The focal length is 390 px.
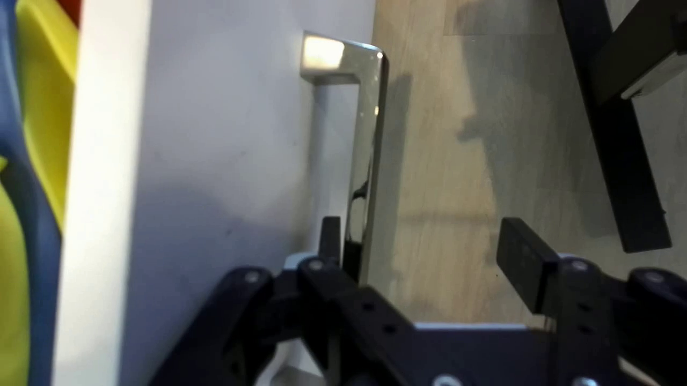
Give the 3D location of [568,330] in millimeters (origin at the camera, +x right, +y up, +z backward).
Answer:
(49, -30, -86)

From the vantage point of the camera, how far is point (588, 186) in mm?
809

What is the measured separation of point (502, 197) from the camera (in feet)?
2.835

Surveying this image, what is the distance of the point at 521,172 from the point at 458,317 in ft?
1.158

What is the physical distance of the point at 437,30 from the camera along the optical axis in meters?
0.913

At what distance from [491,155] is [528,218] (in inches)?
6.22

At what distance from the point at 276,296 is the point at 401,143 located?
854 millimetres

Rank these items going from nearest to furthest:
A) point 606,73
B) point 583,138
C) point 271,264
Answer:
1. point 271,264
2. point 606,73
3. point 583,138

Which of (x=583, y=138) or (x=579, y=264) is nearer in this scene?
(x=579, y=264)

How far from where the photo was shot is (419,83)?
928mm

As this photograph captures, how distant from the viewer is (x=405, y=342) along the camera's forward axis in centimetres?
8.1

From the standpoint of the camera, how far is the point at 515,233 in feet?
0.491

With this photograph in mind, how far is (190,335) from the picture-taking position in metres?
0.090

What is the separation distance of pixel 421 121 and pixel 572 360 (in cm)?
88.5

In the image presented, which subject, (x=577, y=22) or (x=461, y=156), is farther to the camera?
(x=461, y=156)

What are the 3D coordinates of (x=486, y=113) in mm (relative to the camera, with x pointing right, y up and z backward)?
(313, 180, -876)

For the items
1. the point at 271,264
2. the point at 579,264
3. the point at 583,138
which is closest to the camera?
the point at 579,264

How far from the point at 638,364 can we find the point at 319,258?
98 millimetres

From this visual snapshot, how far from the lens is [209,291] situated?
0.111m

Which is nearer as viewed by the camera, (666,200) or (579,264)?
(579,264)

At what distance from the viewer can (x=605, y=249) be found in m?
0.799

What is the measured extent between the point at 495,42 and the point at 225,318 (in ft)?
3.044

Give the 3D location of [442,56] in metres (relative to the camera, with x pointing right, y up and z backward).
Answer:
(0.223, 0.318, -0.909)
